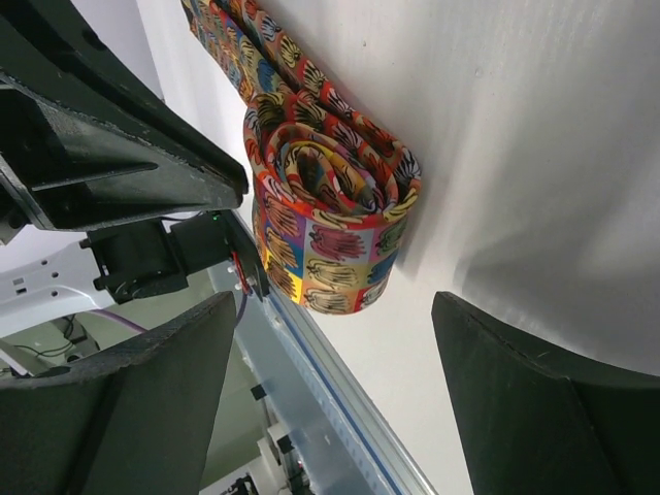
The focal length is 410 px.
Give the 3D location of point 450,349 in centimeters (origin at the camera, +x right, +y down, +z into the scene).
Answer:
(3.6, 2.8, 13.3)

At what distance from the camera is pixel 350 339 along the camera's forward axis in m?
0.285

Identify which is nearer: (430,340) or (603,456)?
(603,456)

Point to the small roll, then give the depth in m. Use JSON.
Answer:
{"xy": [330, 205], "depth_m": 0.150}

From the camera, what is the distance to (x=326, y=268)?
5.97 inches

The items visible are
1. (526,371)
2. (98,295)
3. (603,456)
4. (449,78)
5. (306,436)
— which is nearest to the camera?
(603,456)

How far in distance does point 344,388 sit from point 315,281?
0.198 m

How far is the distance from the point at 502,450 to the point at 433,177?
0.092 metres

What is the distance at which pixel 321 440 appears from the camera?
0.482 metres

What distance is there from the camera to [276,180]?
5.47 inches

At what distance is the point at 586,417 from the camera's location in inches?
2.40

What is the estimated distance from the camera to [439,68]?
0.401 feet

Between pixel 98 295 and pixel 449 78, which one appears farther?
pixel 98 295

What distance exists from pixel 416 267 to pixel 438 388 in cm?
6.9

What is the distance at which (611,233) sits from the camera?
0.099 m

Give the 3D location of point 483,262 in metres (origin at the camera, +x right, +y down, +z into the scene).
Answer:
(0.050, -0.001, 0.142)

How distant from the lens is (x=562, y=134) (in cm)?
9.8

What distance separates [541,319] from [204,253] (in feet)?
1.284
